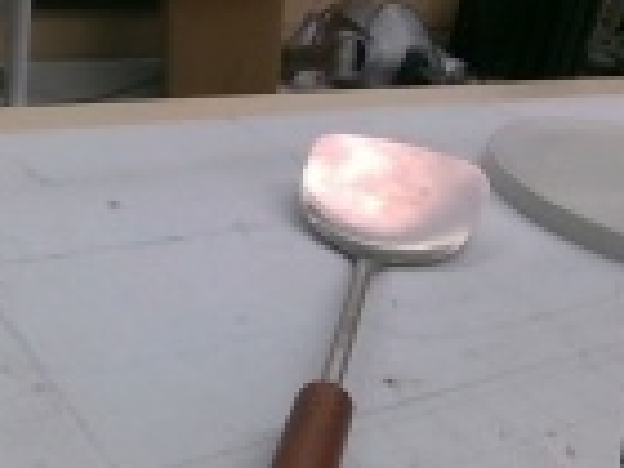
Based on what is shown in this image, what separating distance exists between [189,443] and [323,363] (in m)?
0.07

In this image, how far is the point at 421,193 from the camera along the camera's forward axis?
1.494 ft

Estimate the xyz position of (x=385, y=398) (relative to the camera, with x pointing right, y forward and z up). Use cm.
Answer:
(2.3, 31.5, -5.3)

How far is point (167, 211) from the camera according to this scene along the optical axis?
41.7cm

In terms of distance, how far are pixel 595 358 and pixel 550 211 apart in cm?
12.4

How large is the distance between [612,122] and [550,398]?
1.121ft

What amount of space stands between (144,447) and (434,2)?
11.251 feet

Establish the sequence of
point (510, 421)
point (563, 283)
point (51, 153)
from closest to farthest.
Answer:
1. point (510, 421)
2. point (563, 283)
3. point (51, 153)

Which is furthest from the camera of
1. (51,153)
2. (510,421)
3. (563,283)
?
(51,153)

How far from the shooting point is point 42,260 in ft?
1.17

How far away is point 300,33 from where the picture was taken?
9.460 feet

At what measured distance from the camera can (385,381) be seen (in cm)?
32.4

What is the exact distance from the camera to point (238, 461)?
271 mm

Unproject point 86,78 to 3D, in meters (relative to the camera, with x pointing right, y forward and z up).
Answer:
(-0.643, 2.712, 0.442)

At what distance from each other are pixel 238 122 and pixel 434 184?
0.426 feet

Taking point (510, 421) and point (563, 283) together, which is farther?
point (563, 283)

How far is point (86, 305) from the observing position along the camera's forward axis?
334 mm

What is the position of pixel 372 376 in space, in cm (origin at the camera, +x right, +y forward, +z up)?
(1.9, 32.6, -4.8)

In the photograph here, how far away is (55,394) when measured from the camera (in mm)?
282

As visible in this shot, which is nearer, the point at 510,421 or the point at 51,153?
the point at 510,421

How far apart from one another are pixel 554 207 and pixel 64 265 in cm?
24.0

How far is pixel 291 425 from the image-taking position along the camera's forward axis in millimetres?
266
